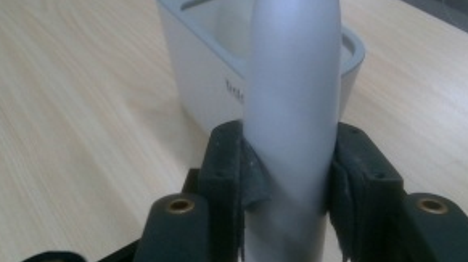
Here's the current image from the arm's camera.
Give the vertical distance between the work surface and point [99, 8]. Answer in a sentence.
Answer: Relative to the work surface, the height of point [99, 8] is 0.0 cm.
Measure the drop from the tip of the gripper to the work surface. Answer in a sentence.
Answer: The fingertips are 15.0 cm off the work surface.
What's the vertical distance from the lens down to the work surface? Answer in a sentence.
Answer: The camera is 24.1 cm above the work surface.
